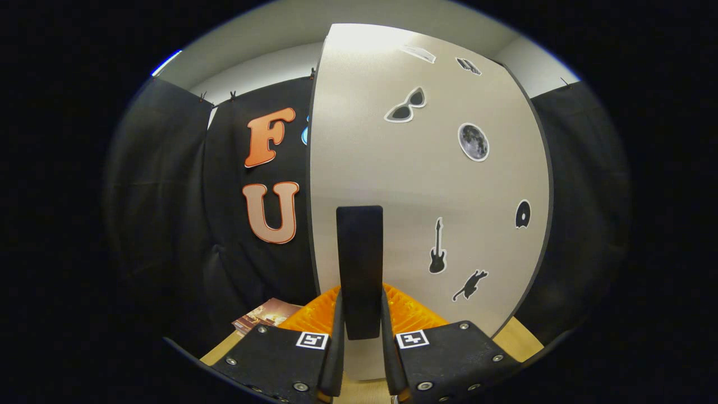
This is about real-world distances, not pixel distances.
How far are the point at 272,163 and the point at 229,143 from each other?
328 mm

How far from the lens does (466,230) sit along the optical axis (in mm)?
180

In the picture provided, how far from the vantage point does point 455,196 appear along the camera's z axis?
6.90 inches

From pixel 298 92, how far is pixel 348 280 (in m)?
0.887

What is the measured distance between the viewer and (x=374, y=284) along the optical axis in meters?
0.131

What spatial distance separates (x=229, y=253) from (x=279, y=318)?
1.534ft

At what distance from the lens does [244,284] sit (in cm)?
69.5

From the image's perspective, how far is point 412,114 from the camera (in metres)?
0.163

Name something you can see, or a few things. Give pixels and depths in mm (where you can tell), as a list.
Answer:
- brownish printed booklet (266, 315): 447 mm
- shoe cabinet door (426, 191): 173 mm
- wooden tabletop (519, 339)
- black upright handle (359, 264): 130 mm

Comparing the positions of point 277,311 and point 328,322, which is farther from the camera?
point 277,311

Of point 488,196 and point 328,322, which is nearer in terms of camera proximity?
point 328,322

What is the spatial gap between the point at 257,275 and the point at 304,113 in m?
0.865

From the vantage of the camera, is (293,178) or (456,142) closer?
(456,142)

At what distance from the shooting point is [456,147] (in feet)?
0.555

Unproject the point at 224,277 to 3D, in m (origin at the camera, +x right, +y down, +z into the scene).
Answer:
(-0.682, 0.381, 0.643)

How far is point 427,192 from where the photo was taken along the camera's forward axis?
17.3 cm

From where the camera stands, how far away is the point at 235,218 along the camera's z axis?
69.9 centimetres

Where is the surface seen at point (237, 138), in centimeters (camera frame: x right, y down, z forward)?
(-60.2, -38.6, 66.3)
